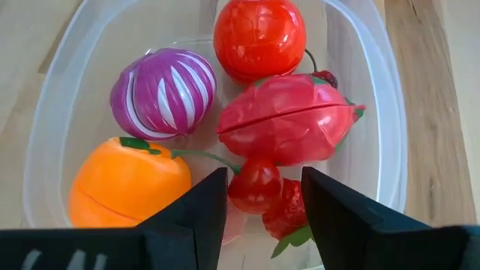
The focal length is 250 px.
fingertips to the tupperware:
left: 4.3 inches, up: 2.7 inches, forward: 4.3 inches
